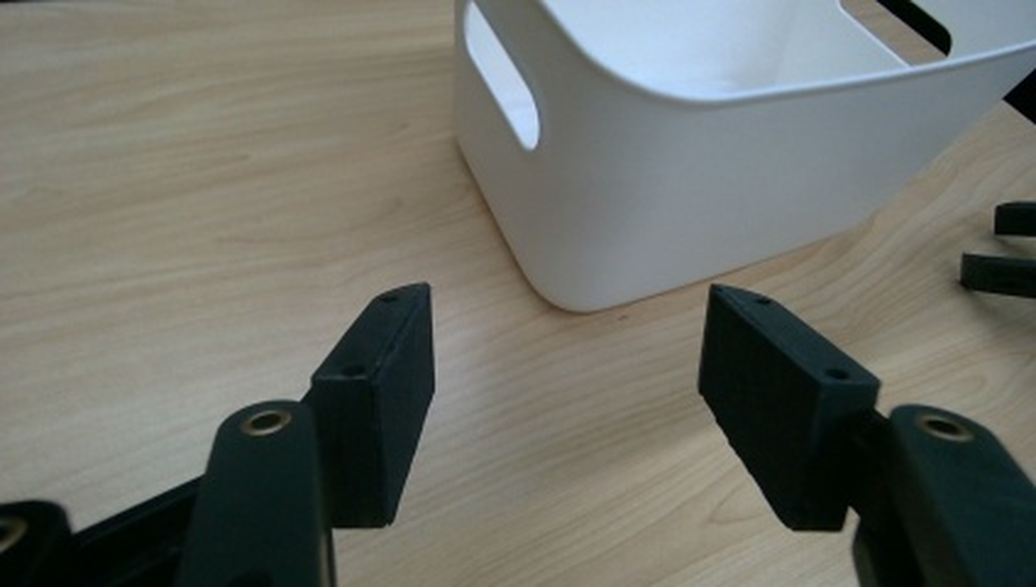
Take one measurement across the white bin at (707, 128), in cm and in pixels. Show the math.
Physical size ~ 24.7 cm
Edges: (465, 155), (934, 155)
Apparent size = 934 - 465 = 469 px
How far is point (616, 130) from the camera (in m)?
0.173
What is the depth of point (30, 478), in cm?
20.8
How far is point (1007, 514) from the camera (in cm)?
5.2
